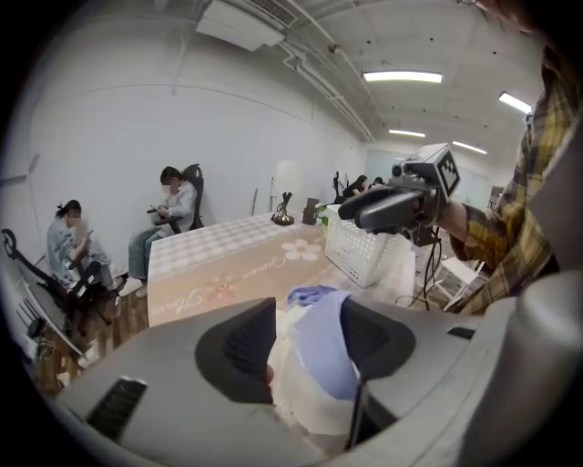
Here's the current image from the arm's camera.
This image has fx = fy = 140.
Operator: From this vantage point, how far off is point [393, 277], in centimetres?
Robot: Around 44 cm.
Operator: What's the depth of point [200, 196] in this frame, in centimetres?
Robot: It's roughly 104 cm from the lens.
Operator: Range to point [292, 146], in centimetres?
Robot: The camera is 209 cm from point [292, 146].
Operator: From where this photo was taken, how far away is point [270, 180], in centimetres?
Robot: Approximately 202 cm.
Operator: Estimate how far point [337, 118] lies from point [393, 277] in the physical scene. Give it in centimetres.
Robot: Looks like 364 cm.
Operator: How far does point [223, 168] lie from the point of view of this shot, in centimetres?
Robot: Maybe 146 cm.
Operator: distance from camera to point [337, 118], in centimetres?
Robot: About 265 cm from the camera.
Operator: From the camera, how far is point [219, 154], in centimetres?
Robot: The camera is 136 cm from point [219, 154].
